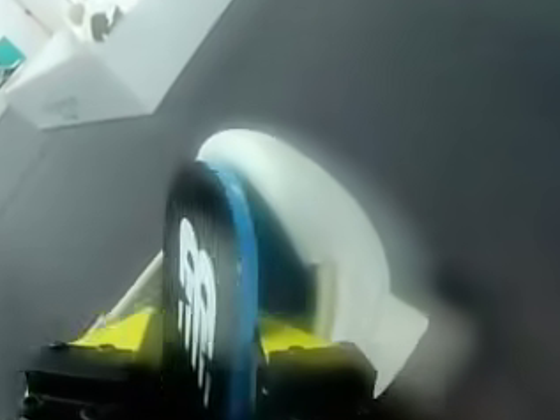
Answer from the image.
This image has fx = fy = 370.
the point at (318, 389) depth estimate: 0.080m
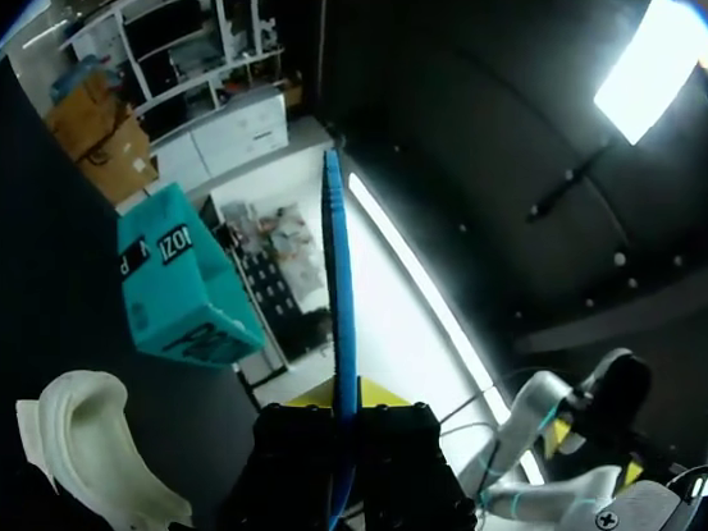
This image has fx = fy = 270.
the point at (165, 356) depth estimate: 0.378m
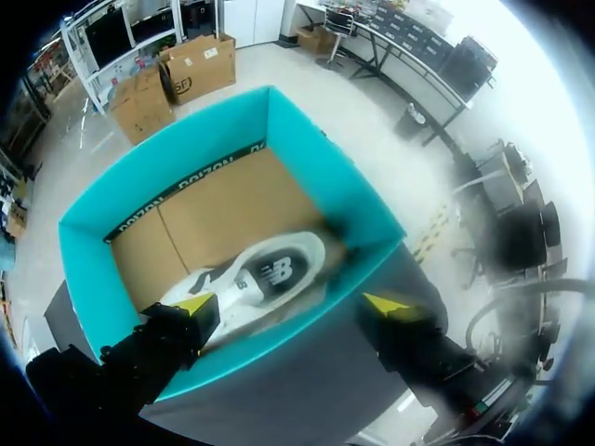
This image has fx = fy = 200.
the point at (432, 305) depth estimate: 0.345m
